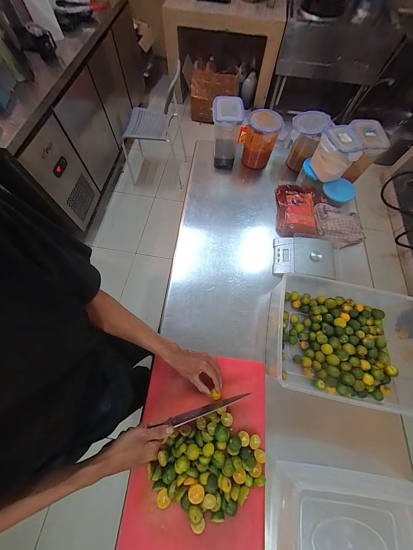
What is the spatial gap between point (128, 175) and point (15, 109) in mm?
790

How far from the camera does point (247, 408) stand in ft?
1.614

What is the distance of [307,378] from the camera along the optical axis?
1.796ft

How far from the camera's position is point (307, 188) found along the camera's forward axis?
2.571 ft

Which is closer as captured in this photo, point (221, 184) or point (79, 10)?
point (221, 184)

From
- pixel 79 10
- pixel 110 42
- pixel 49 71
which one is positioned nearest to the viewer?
pixel 49 71

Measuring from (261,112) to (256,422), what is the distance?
102.4 cm

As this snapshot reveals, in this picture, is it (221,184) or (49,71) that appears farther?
(49,71)

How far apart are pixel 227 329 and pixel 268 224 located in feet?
1.340

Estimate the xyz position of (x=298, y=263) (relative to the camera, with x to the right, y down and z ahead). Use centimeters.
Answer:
(29.5, -3.7, 63.5)

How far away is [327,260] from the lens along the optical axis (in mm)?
637

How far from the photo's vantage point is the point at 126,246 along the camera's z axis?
195.9 cm

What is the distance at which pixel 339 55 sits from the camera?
1.648 meters

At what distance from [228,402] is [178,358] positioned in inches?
5.94

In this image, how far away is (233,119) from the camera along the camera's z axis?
67.9cm

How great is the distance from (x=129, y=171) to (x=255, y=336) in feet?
6.006

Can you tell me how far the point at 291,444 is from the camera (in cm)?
56.7

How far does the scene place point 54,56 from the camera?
1.184 meters

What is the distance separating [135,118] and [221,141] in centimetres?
131.1

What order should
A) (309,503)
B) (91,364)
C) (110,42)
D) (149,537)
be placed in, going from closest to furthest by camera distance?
(91,364) < (149,537) < (309,503) < (110,42)

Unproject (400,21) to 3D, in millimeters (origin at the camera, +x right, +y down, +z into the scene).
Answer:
(1461, -1917, 1490)

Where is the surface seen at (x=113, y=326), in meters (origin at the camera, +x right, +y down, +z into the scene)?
(-0.199, 0.111, 0.423)

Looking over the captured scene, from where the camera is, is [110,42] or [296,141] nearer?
[296,141]
